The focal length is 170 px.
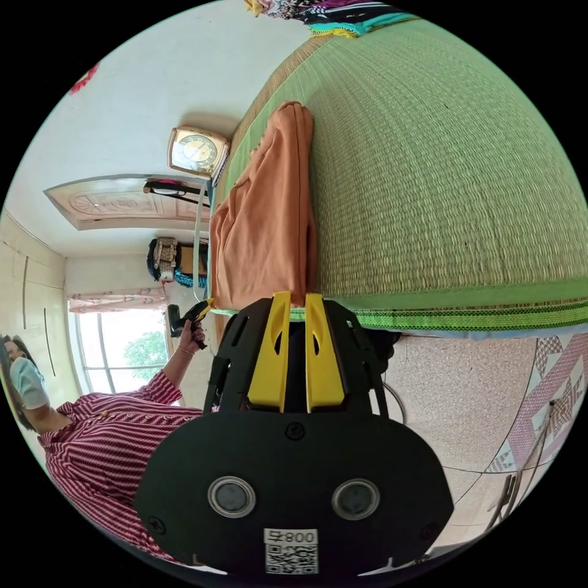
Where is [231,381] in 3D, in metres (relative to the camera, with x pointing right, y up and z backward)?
(-0.026, -0.034, -0.064)

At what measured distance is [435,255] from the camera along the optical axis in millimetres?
91

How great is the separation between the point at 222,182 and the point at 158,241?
1565mm

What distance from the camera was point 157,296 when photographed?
2.148 m

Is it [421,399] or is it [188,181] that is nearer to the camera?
[421,399]

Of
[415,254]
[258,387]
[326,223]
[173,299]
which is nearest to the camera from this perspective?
[258,387]

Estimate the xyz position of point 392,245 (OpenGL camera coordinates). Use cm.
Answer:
(7.7, 4.3, -11.7)

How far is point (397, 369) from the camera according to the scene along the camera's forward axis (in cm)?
57.8

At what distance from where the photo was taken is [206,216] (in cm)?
161.9

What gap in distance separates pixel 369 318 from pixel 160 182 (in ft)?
4.948

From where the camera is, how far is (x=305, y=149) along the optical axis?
0.173 metres

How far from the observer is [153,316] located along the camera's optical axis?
7.376 feet

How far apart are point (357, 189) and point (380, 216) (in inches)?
1.69

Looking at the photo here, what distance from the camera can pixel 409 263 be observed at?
10.7cm

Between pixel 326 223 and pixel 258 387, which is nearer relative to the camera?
pixel 258 387

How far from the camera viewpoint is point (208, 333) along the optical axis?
8.785 feet

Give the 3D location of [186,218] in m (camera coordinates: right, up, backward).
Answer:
(-1.228, 0.927, -1.596)

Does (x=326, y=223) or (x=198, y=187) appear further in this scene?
(x=198, y=187)

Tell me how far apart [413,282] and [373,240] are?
0.050m

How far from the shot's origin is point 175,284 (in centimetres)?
236.7

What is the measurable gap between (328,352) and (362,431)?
39mm

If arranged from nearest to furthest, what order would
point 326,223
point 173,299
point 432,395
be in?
point 326,223 → point 432,395 → point 173,299
